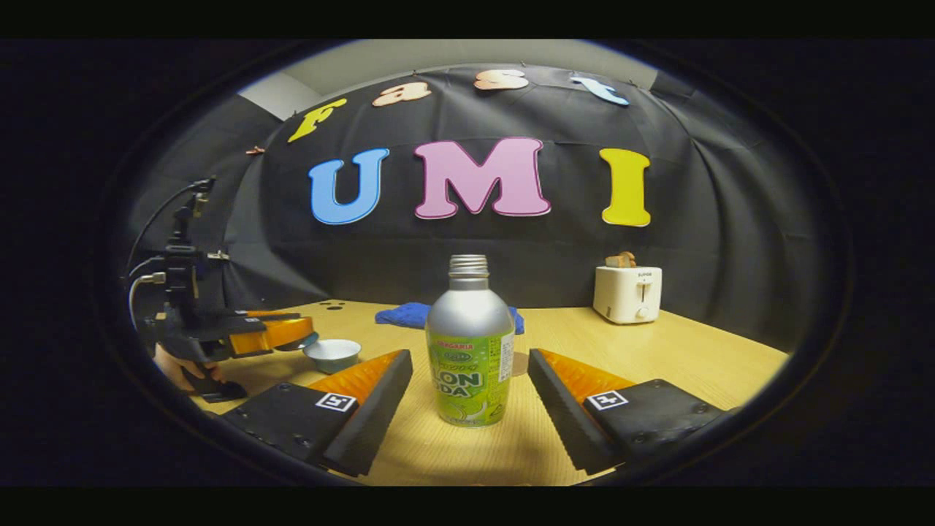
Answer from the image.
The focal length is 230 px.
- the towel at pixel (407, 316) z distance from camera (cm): 53
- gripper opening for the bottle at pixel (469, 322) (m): 0.06
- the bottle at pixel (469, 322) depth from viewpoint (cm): 15
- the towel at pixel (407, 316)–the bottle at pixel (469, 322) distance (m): 0.42
